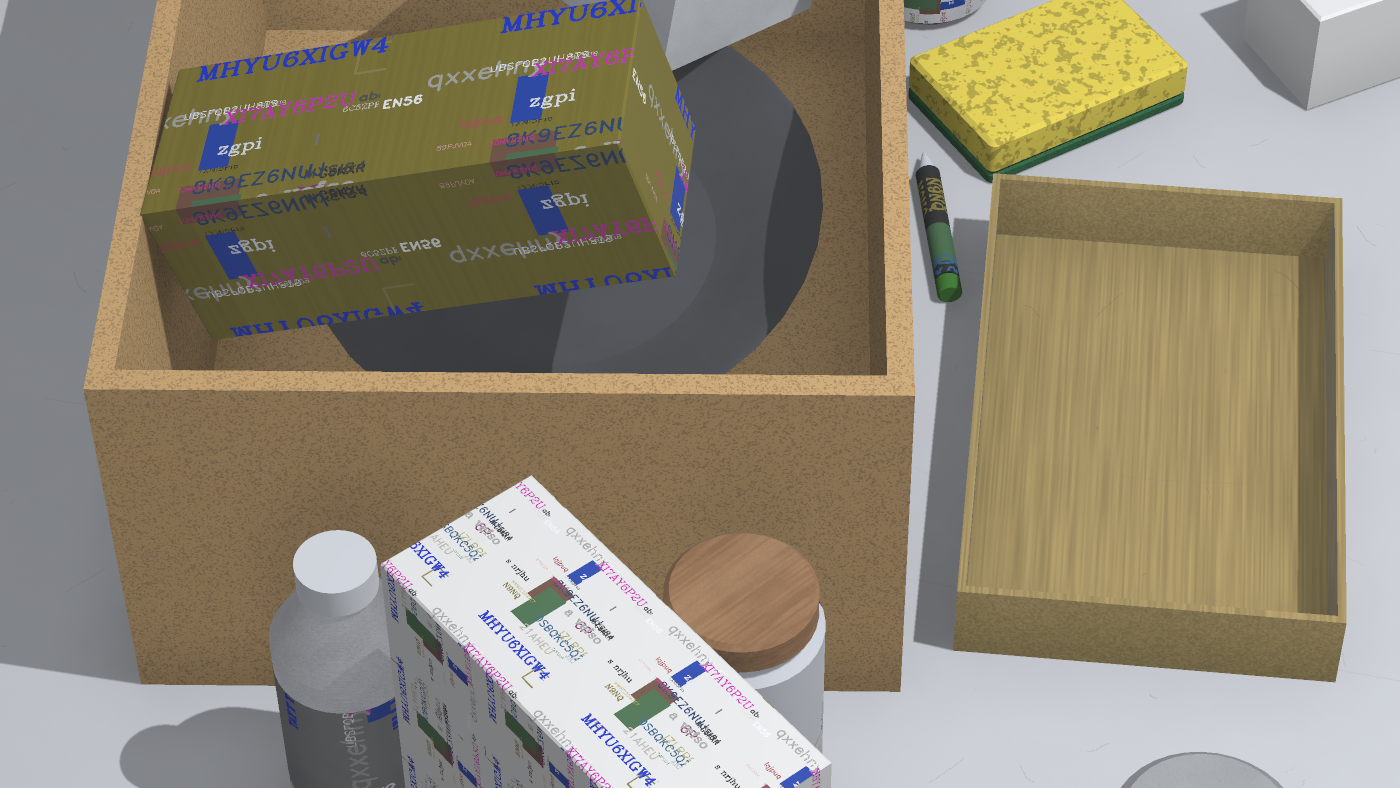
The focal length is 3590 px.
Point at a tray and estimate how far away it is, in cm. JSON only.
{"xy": [1158, 430], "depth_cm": 150.5}
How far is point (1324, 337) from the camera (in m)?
1.541
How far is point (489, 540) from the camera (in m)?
1.199
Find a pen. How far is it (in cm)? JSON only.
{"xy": [938, 231], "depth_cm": 157.7}
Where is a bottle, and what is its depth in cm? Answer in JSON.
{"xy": [336, 669], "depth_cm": 129.8}
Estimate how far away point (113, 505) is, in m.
1.343
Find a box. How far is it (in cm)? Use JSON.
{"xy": [423, 170], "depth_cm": 132.7}
